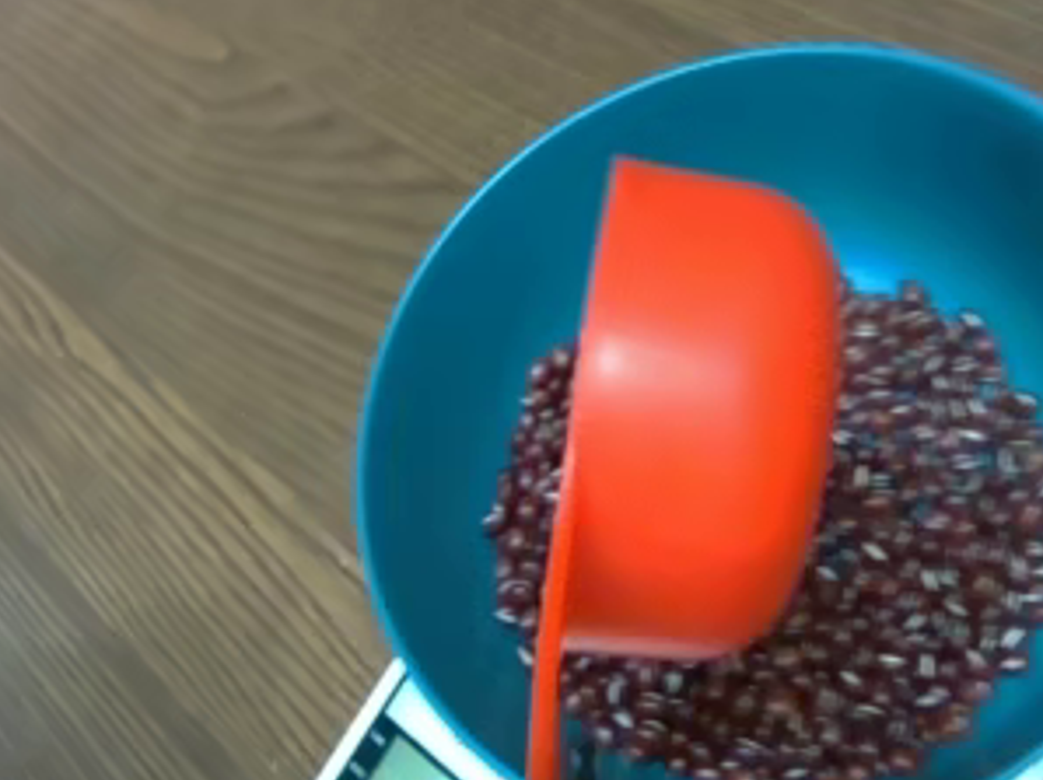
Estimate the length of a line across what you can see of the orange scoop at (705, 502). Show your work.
True span ~ 3.0 cm
Endpoints: (562, 482), (812, 518)
Span in pixels = sqrt((812 - 562)**2 + (518 - 482)**2) = 253 px
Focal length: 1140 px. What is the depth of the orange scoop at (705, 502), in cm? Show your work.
Depth = focal length * true span / span in pixels = 1140 * 3.0 / 253 = 13.5 cm
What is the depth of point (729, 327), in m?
0.12
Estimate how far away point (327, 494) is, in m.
0.37
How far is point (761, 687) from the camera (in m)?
0.25
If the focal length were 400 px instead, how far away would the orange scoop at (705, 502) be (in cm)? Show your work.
Depth = focal length * true span / span in pixels = 400 * 3.0 / 253 = 4.7 cm
